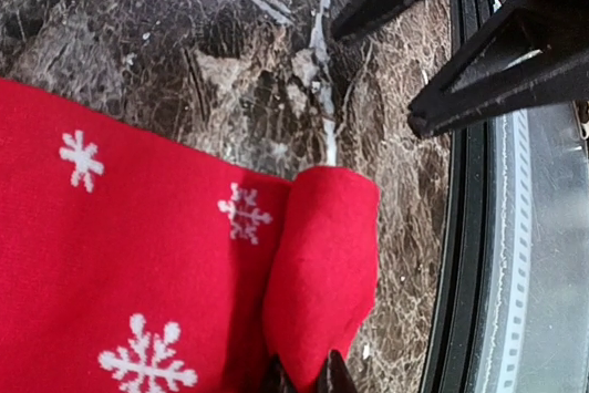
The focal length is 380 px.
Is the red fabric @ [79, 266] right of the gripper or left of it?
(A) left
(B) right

(A) left

